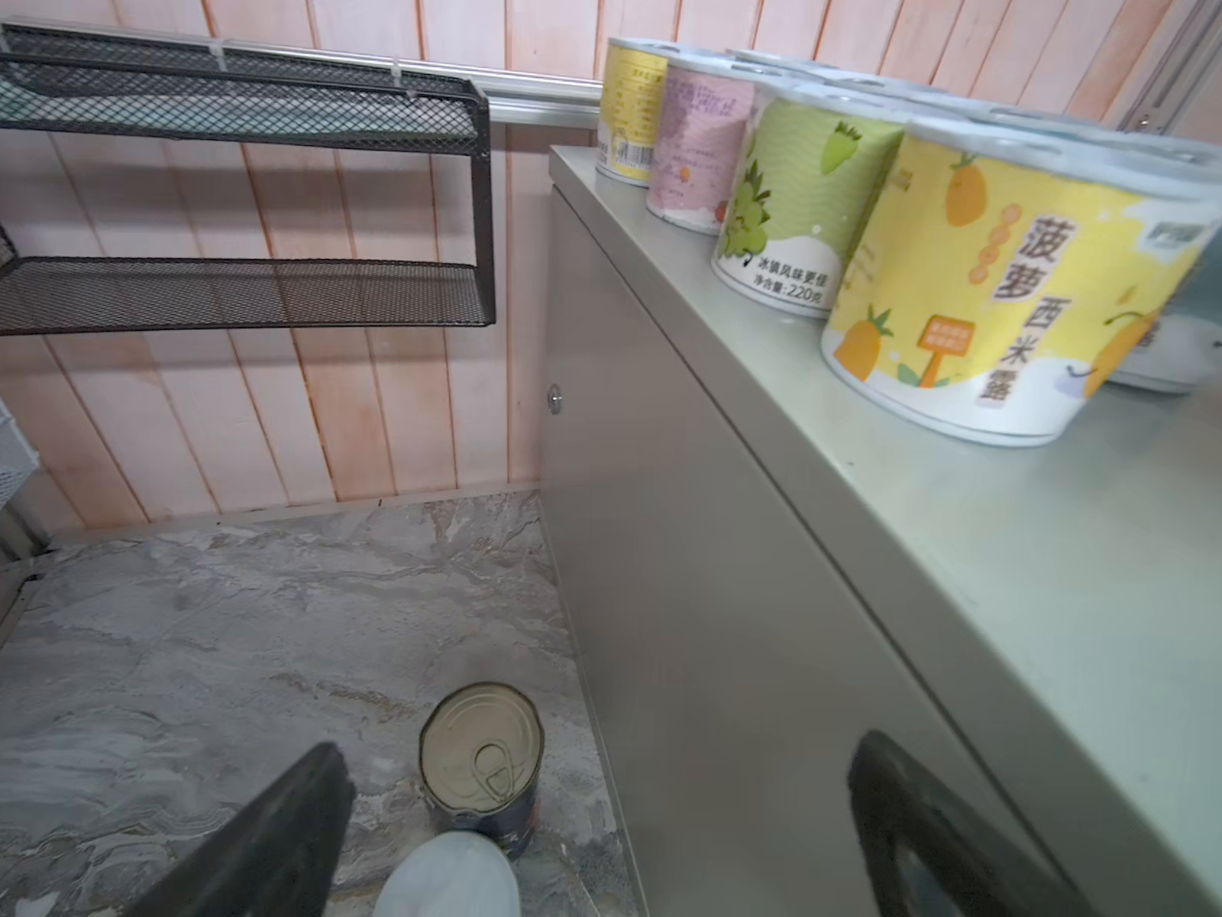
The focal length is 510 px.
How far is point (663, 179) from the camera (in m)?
0.261
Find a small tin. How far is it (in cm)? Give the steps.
Position in the image: (483, 727)
Edge pixels: (419, 761), (538, 774)
Size in the image = sqrt((538 - 419)^2 + (774 - 761)^2) = 120 px
Actual size: about 7.0 cm
Depth = focal length * actual size / size in the image = 510 * 7.0 / 120 = 29.8 cm
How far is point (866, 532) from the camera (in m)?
0.119
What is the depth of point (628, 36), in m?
0.432
